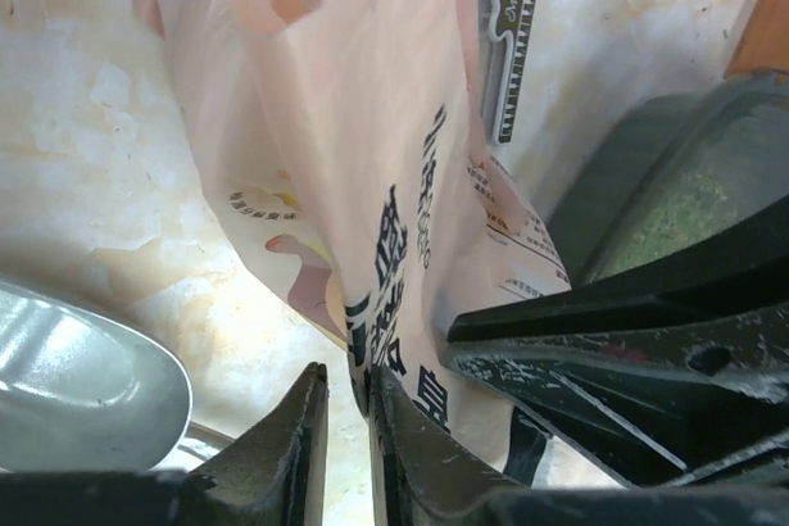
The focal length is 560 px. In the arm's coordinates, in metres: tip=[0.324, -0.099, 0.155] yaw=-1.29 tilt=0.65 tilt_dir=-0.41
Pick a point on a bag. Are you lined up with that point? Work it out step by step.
Bag: pixel (377, 221)
Spot straight below the gripper: (219, 247)
Error right in the image ≈ 0.004 m
Error up in the image ≈ 0.045 m
Image right, in the arm's axes = (cos(yaw), sin(yaw)) = (cos(-1.29), sin(-1.29)) = (0.277, -0.961)
Image up, in the arm's axes = (-sin(yaw), cos(yaw)) = (0.961, 0.277)
Move = error right × image right + error up × image up = 0.004 × (0.277, -0.961) + 0.045 × (0.961, 0.277) = (0.044, 0.009) m
Target = tip + move = (0.324, -0.099) + (0.044, 0.009) = (0.368, -0.090) m
Distance to move = √(0.044² + 0.009²) = 0.045 m
Lined up (within 0.02 m)? 0.045 ≥ 0.02, so no
